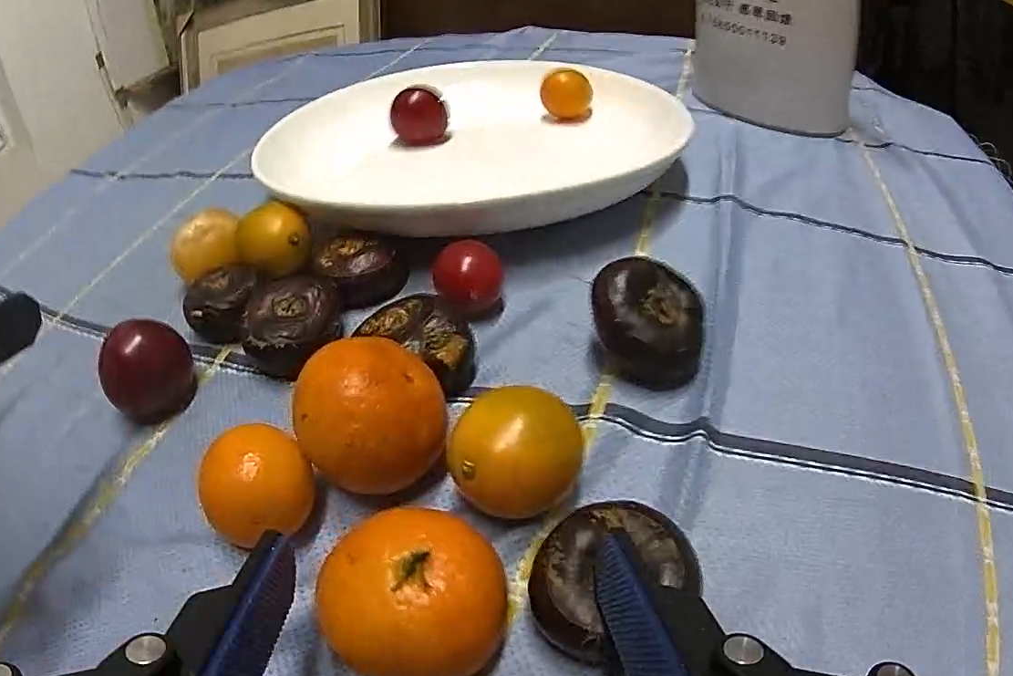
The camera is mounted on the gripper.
1. Horizontally in the image, is the red fruit at (147, 369) on the left or the right of the white plate at (511, 167)?
left
2. Using the wrist camera's axes, express the position of the white thermos jug at (744, 51) relative to the yellow tomato at (516, 451) as left/right, up/down and forward/back distances. Give it in cm. Positive means left and up and forward.
[-20.0, +26.6, +17.2]
3. Picture-wise, is the white plate at (511, 167) up or down from the red fruit at (147, 369)?
up
4. Imagine the robot picked up the yellow tomato at (516, 451) and placed it at the white plate at (511, 167). Would it have moved the object closer to the camera or farther from the camera?
farther
5. Would a finger opening of 2cm be too small for the yellow tomato at (516, 451)?
Yes.
